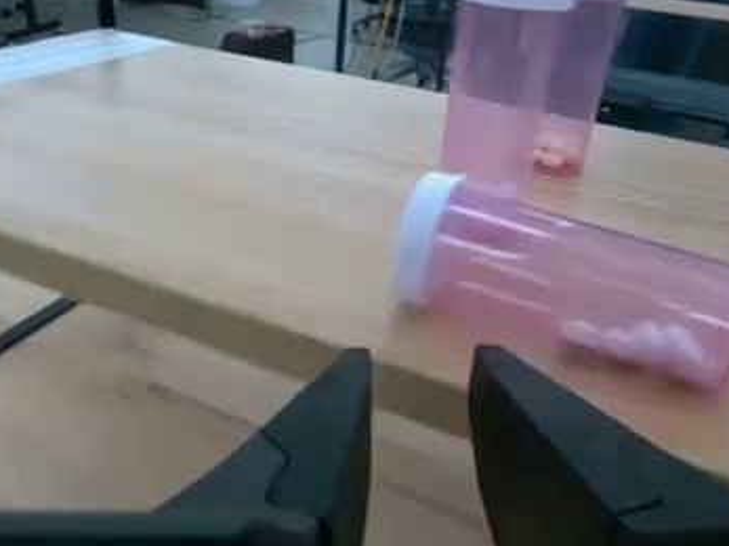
Question: How far off is the light-wood shelf located at (x=97, y=129) from whoever took this picture?
Options: 0.11 m | 0.21 m | 0.43 m | 0.85 m
Answer: 0.21 m

Question: Point (x=32, y=366) or point (x=202, y=330), farther from camera?
Options: point (x=32, y=366) | point (x=202, y=330)
Answer: point (x=32, y=366)

Question: How much extra depth does point (x=658, y=154) have over point (x=585, y=530)?
Options: 0.04 m | 0.06 m | 0.11 m | 0.18 m
Answer: 0.18 m

Question: what depth is point (x=112, y=80) at
Options: 0.09 m | 0.27 m | 0.16 m | 0.05 m
Answer: 0.27 m

Question: Between the light-wood shelf located at (x=97, y=129) and point (x=32, y=366), what's the distance?
Options: 0.12 m | 0.18 m
Answer: 0.18 m

Question: Estimate the distance from the camera to point (x=284, y=240).
Options: 0.28 m | 0.89 m | 0.16 m | 0.50 m
Answer: 0.16 m

Question: Point (x=425, y=374) — depth?
Options: 0.12 m | 0.06 m | 0.02 m | 0.03 m
Answer: 0.12 m

Question: Can you measure point (x=658, y=154) to point (x=112, y=80)?
Options: 0.10 m | 0.21 m
Answer: 0.21 m

